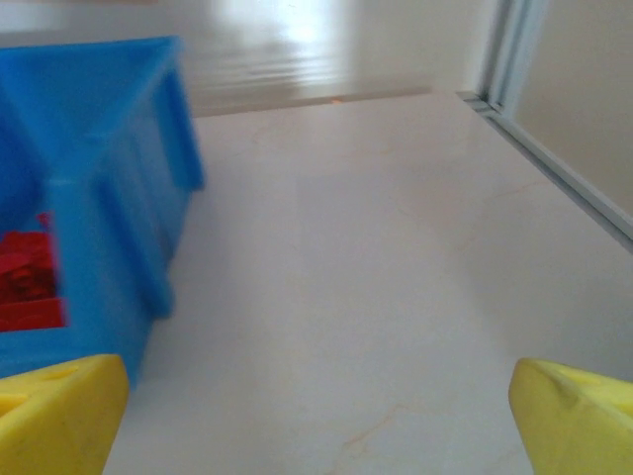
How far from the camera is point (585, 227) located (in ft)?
0.897

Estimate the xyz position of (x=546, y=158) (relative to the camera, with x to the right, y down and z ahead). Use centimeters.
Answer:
(23.5, -8.0, 39.1)

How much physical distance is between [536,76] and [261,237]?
398mm

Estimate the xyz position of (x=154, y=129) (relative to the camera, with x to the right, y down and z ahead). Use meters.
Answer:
(-0.100, -0.068, 0.242)

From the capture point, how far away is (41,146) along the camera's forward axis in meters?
0.315

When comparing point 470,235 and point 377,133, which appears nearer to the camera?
point 470,235

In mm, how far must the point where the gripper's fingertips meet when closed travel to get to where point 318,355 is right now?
116

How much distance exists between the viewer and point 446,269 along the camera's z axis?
24.8cm

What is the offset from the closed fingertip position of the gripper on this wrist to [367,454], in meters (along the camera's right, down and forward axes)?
(0.022, 0.061, 0.074)

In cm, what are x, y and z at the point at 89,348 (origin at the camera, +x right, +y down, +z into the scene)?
(-8.8, 4.3, 15.1)

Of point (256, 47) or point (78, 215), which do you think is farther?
point (256, 47)

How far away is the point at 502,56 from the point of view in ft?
1.576

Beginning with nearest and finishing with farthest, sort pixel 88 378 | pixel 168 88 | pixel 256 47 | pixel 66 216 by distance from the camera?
1. pixel 88 378
2. pixel 66 216
3. pixel 168 88
4. pixel 256 47

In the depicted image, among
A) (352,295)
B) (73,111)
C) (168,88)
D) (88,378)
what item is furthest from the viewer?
(73,111)

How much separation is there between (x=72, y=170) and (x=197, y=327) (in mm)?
113

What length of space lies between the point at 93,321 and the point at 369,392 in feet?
0.417

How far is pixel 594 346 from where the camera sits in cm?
20.2

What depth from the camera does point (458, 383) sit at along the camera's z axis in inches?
7.51

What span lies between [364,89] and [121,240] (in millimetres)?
400

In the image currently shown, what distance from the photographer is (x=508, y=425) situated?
0.174 m

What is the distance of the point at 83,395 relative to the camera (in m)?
0.078

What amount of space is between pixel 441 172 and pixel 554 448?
0.282 m

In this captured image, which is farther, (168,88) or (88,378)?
(168,88)

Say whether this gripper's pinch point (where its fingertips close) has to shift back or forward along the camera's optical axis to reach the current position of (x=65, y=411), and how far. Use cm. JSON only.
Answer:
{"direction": "back", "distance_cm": 2.1}

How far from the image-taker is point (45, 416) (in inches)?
2.66

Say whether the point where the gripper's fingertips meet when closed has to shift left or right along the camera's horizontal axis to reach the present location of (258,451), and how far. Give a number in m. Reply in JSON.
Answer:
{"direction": "left", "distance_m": 0.026}

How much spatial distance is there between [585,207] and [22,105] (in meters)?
0.438
